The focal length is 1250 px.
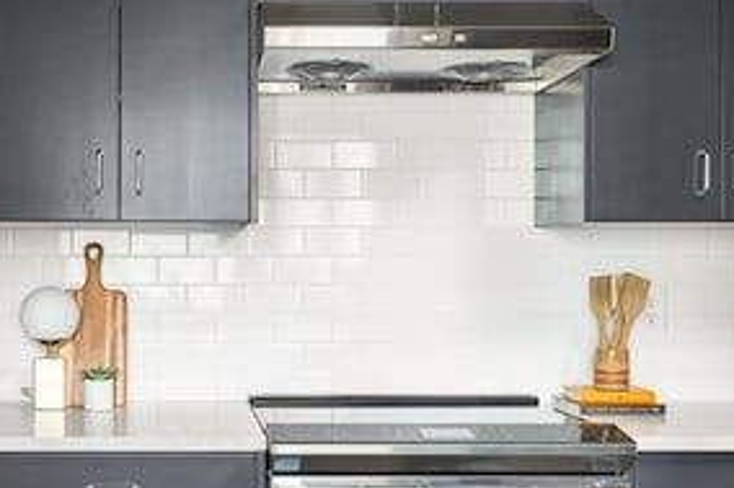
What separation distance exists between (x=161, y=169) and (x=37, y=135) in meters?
0.33

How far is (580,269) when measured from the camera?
367 cm

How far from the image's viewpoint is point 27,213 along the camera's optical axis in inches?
123

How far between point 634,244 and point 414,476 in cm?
115

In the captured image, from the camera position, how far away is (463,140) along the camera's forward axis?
362 centimetres

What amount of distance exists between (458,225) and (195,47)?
3.09 feet

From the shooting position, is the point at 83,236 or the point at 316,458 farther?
the point at 83,236

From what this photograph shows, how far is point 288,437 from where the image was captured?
114 inches

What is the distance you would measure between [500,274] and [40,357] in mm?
1323

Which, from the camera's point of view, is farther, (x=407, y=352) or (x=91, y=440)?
(x=407, y=352)

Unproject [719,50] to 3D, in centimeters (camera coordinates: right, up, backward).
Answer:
(89, 49, -337)

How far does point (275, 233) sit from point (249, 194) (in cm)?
37

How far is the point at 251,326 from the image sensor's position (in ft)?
11.6

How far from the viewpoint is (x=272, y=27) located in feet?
9.95

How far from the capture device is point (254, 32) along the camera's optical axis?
3.18 meters

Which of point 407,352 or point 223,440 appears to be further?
point 407,352

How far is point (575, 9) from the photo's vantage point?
10.7 ft

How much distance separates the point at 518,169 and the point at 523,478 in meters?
1.04

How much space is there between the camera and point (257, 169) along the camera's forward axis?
328 cm

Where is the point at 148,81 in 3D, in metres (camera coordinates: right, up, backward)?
(-0.56, 0.42, -3.15)

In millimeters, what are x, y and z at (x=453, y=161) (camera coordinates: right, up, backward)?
(239, 234, -3614)
